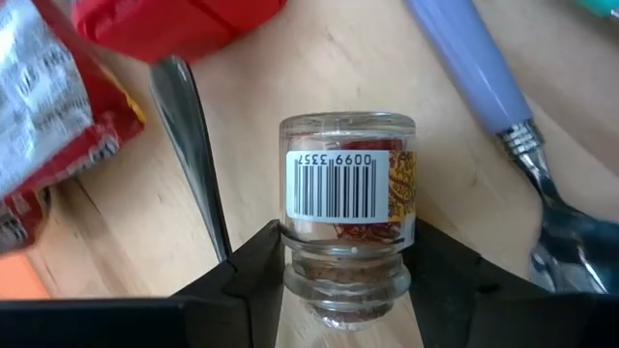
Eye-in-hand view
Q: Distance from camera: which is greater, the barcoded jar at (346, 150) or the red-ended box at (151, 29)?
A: the red-ended box
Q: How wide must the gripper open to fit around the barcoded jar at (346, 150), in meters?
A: 0.036 m
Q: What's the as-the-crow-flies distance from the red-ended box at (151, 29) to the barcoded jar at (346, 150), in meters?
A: 0.085 m
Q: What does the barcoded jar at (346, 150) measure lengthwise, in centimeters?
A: 5.7 cm
